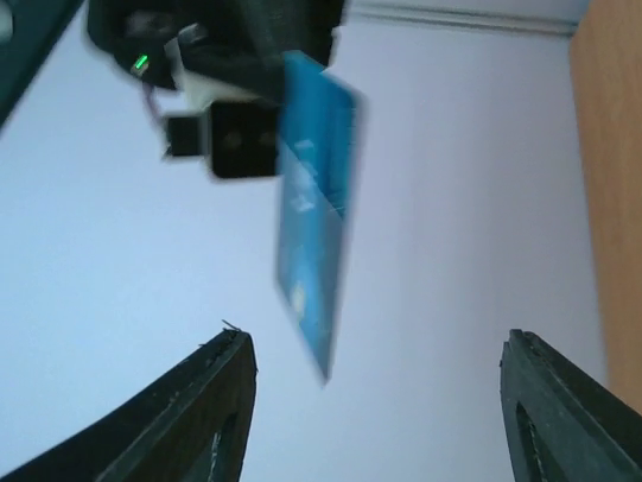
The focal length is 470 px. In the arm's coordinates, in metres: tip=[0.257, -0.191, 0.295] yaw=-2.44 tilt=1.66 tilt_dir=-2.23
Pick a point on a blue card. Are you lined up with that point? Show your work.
Blue card: pixel (321, 113)
Spot straight below the gripper: right of the image
Gap right in the image ≈ 0.053 m, after correcting for the viewing angle (in raw pixels, the point is left of the landing spot)
Gap up in the image ≈ -0.028 m
Image right, in the arm's axes = (cos(yaw), sin(yaw)) = (cos(-2.44), sin(-2.44)) = (-0.764, -0.645)
Image up, in the arm's axes = (-sin(yaw), cos(yaw)) = (0.645, -0.764)
Move = gap right * image right + gap up * image up = 0.053 * (-0.764, -0.645) + (-0.028) * (0.645, -0.764) = (-0.059, -0.013) m
New position = tip + move = (0.257, -0.191) + (-0.059, -0.013) = (0.198, -0.204) m
Distance to move = sqrt((-0.059)^2 + (-0.013)^2) = 0.060 m
Lined up (within 0.02 m)? 0.060 >= 0.02, so no
